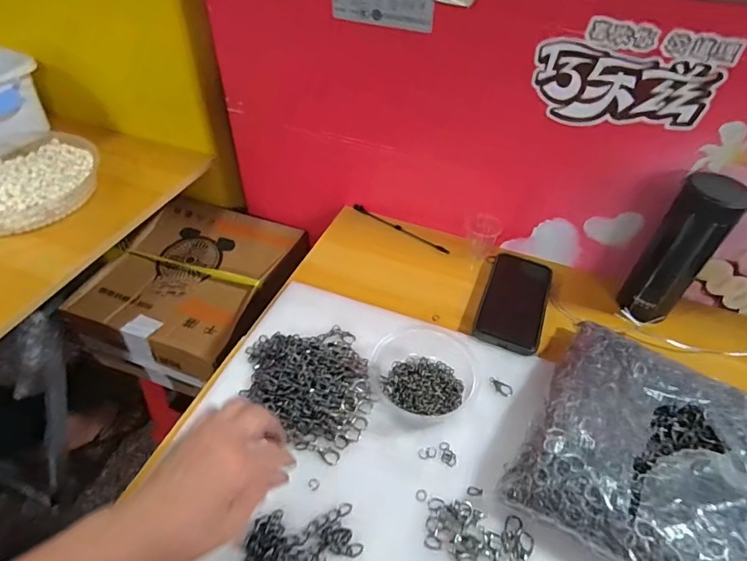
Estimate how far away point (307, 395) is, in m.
0.487
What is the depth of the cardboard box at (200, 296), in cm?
79.3
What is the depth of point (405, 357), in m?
0.501
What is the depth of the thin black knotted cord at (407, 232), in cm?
73.2
